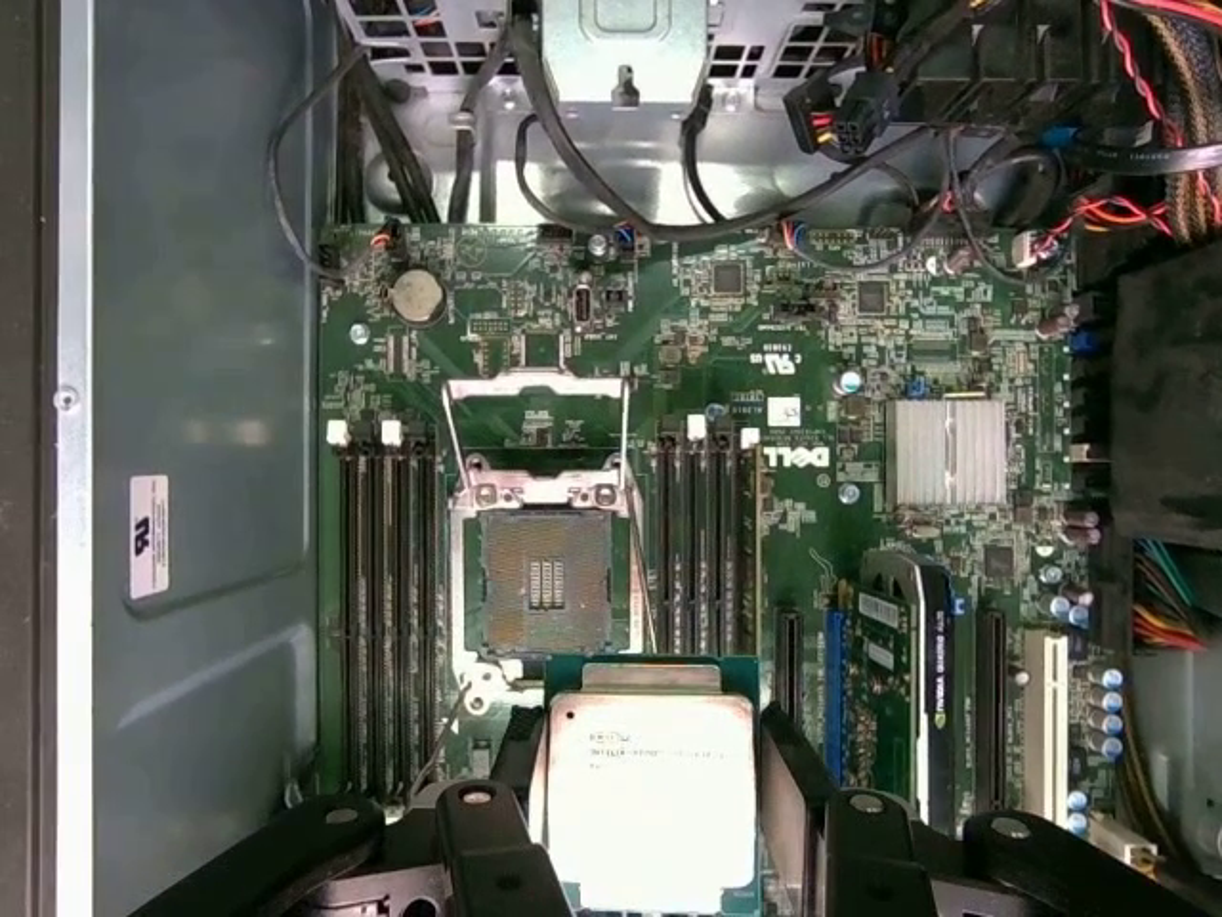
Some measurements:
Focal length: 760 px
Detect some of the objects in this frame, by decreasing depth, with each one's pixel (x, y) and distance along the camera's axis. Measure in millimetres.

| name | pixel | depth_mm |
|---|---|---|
| black cable | [464, 161] | 314 |
| black cable | [407, 172] | 310 |
| black cable | [690, 132] | 309 |
| green computer motherboard | [535, 444] | 300 |
| metal CPU socket | [545, 587] | 297 |
| black cable | [927, 216] | 297 |
| black cable | [961, 203] | 294 |
| silver heatsink | [944, 451] | 294 |
| black cable | [1007, 153] | 286 |
| black cable | [1085, 155] | 235 |

